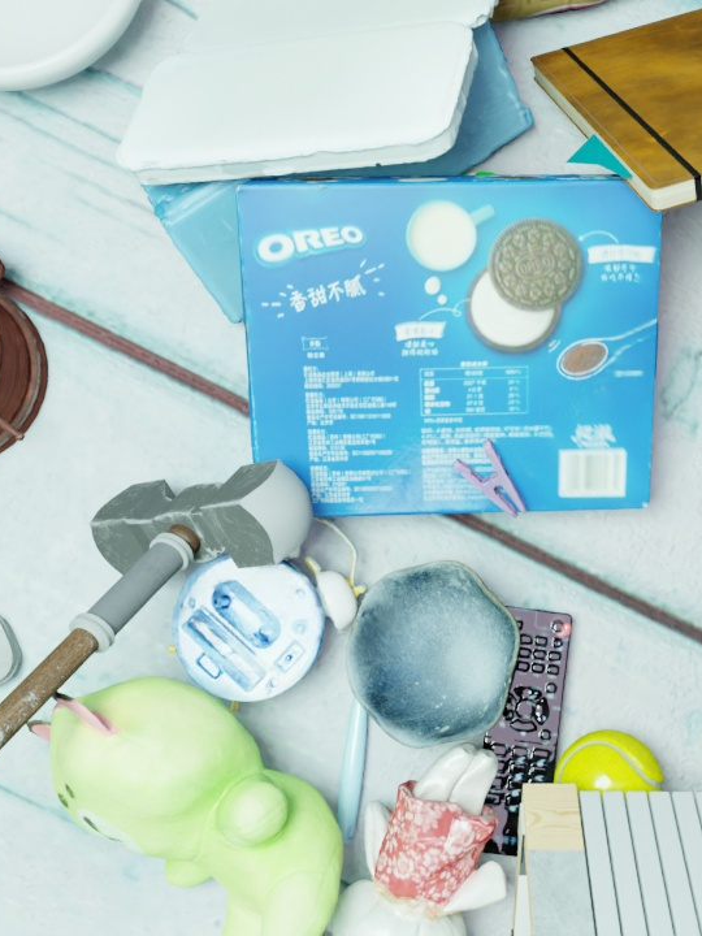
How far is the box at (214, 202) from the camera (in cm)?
75.3
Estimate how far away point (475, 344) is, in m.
0.672
